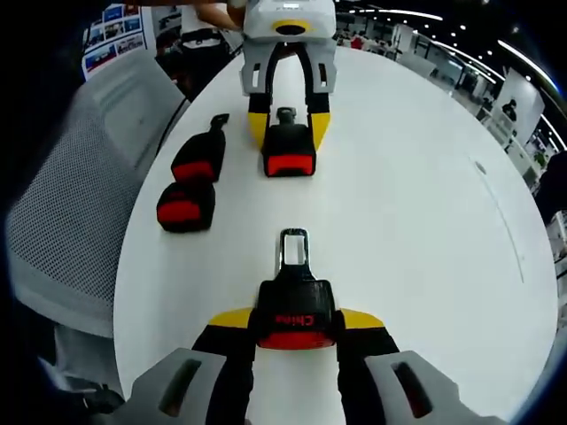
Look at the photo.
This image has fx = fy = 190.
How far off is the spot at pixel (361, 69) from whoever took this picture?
19.7 in
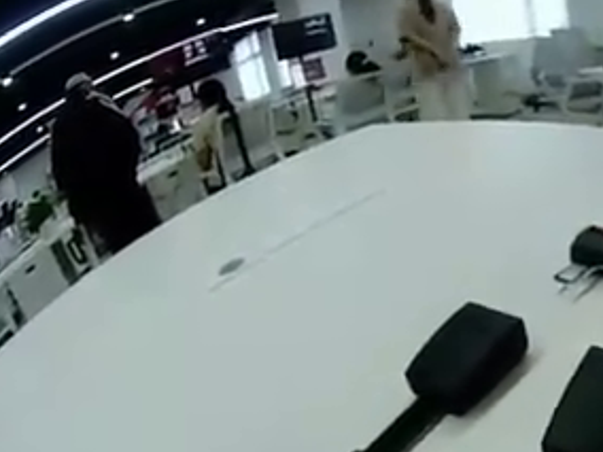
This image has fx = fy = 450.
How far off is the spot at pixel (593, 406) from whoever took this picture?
6.9 in
